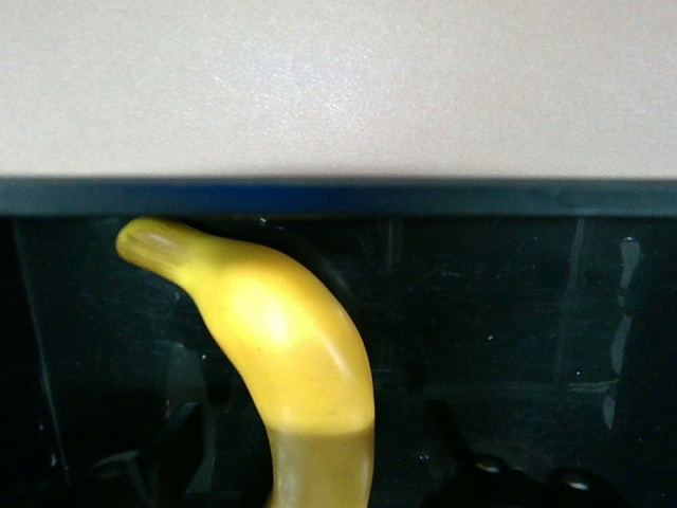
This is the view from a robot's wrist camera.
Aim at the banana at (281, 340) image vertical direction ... Up.
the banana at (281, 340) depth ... 11.8 cm.
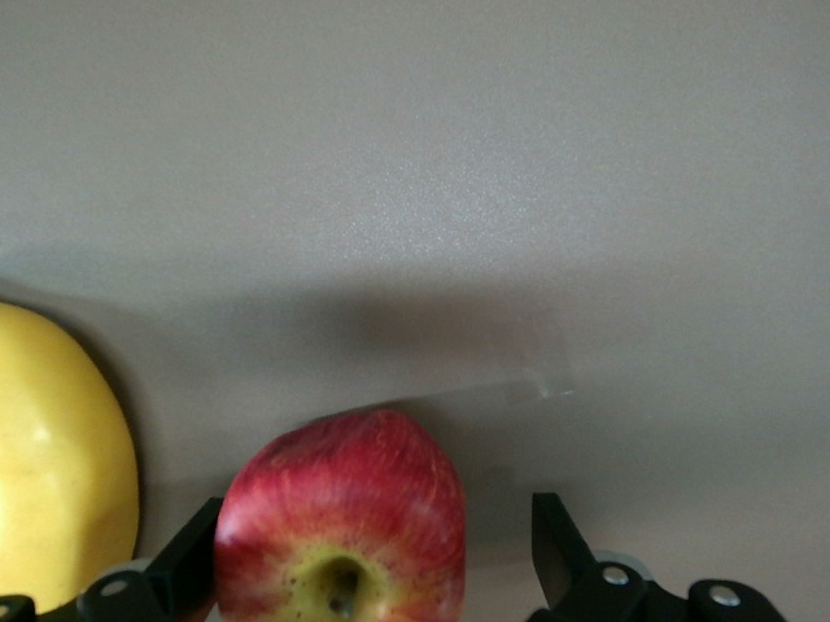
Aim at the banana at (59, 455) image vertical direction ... Up.
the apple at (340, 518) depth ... 12.0 cm.
